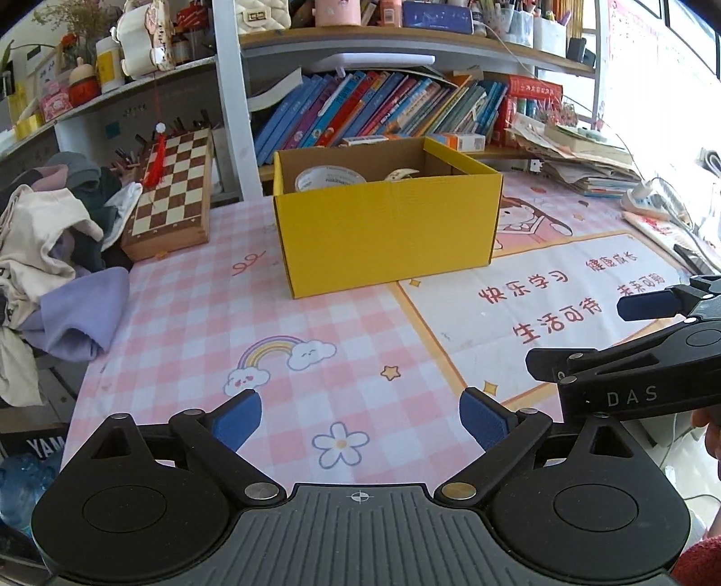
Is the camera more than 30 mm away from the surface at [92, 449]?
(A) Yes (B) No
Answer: A
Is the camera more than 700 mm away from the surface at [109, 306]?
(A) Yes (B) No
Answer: B
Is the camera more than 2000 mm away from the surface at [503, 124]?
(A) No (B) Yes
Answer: A
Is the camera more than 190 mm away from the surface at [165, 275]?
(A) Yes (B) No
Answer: A
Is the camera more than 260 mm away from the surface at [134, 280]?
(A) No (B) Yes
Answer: B
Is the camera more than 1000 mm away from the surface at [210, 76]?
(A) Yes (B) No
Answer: B
